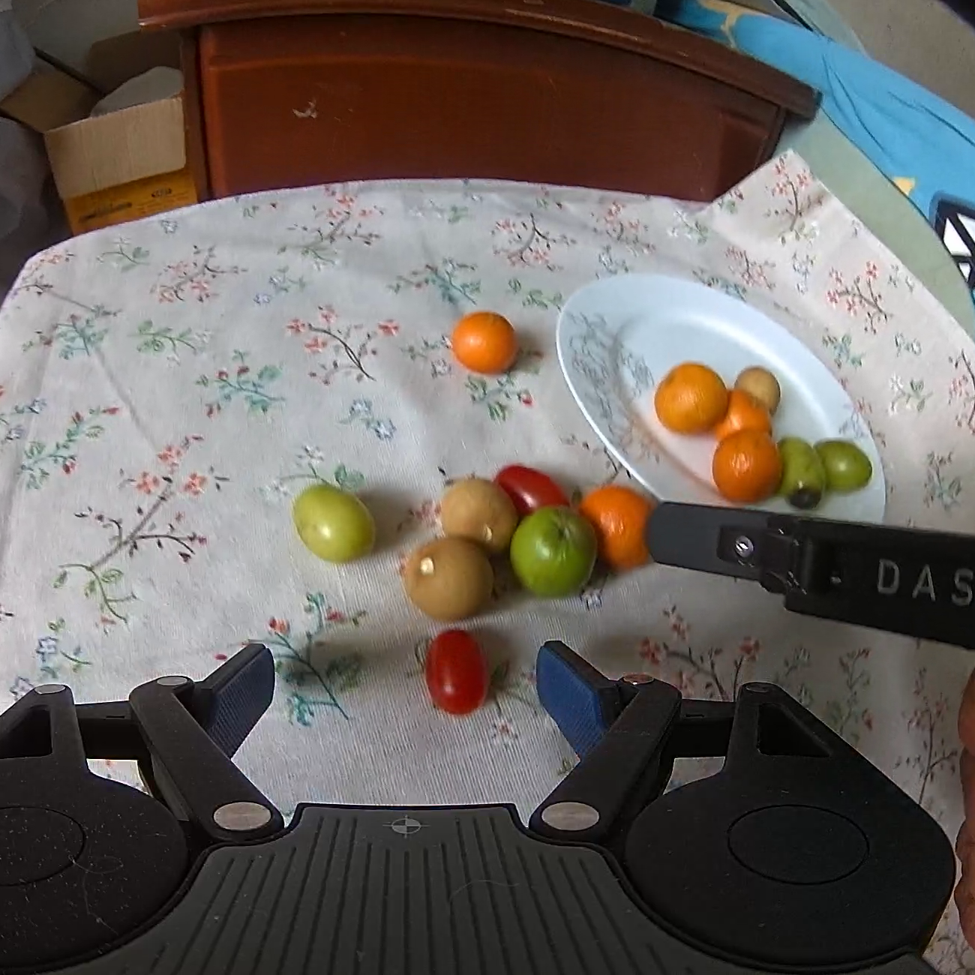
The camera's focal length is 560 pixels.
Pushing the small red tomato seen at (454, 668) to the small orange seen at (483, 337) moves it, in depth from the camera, farther
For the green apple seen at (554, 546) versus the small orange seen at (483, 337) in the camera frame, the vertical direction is down.
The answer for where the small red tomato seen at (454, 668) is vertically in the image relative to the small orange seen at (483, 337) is down.
